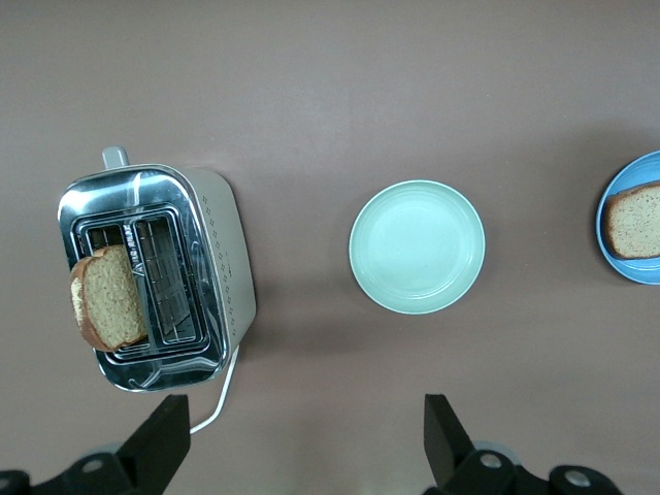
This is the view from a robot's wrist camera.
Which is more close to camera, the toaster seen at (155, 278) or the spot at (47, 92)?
the toaster seen at (155, 278)
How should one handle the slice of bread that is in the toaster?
It should be gripped gently by its exposed part so that it is not crushed or torn.
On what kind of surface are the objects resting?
A plain greyish-brown surface.
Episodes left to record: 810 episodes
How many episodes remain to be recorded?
810 episodes
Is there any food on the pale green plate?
No, the pale green plate is empty.
